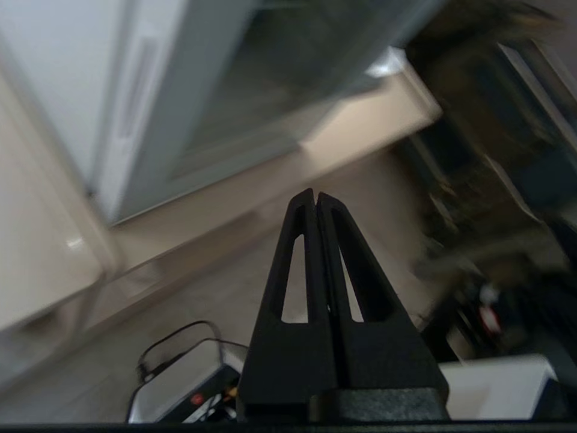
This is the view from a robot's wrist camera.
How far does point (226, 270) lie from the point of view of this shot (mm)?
I'd estimate 1545 millimetres.
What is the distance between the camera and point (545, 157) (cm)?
Maybe 163.9 centimetres.
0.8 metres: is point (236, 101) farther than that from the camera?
no
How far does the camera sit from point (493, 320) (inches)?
That's 27.2 inches.
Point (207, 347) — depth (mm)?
1250 millimetres.
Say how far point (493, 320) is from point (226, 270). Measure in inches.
Looks like 41.3 inches.
